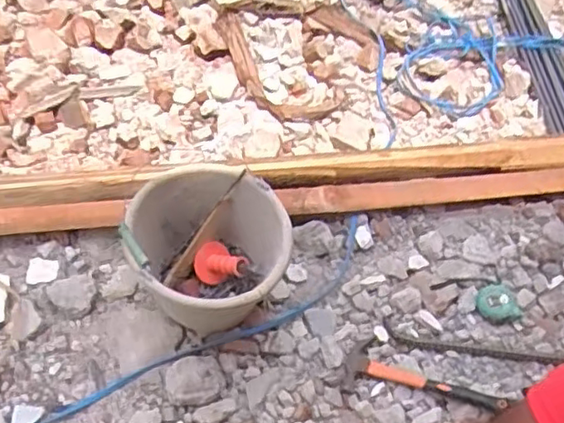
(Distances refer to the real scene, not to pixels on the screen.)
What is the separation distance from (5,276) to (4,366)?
0.566 ft

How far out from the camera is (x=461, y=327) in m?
1.152

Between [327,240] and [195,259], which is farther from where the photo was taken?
[327,240]

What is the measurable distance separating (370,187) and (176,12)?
752mm

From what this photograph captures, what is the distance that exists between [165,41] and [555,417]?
50.79 inches

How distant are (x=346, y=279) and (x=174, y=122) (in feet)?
1.781

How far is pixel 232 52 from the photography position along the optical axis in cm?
154.0

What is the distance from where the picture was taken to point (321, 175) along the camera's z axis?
4.170ft

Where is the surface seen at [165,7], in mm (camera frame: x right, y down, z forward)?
(-306, -536, 1636)

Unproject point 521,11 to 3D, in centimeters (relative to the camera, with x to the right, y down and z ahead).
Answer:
(60.4, -50.7, 162.6)

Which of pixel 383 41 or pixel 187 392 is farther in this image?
pixel 383 41

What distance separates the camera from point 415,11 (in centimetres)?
167.3

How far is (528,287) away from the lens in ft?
3.958

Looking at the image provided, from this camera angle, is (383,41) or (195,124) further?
(383,41)

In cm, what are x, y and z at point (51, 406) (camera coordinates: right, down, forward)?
(-38.6, 32.7, 103.4)

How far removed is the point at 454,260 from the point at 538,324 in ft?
0.605

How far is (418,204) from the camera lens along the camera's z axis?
1269mm

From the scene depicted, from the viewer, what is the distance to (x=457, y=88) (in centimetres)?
150.2

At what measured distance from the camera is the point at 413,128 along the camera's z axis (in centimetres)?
143.6

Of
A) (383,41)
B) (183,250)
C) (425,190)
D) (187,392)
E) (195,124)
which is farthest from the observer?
(383,41)

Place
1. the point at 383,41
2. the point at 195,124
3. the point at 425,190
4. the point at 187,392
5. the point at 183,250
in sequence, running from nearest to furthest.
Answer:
1. the point at 187,392
2. the point at 183,250
3. the point at 425,190
4. the point at 195,124
5. the point at 383,41

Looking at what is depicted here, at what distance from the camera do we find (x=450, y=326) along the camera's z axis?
115.2 centimetres

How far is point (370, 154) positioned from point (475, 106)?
352 millimetres
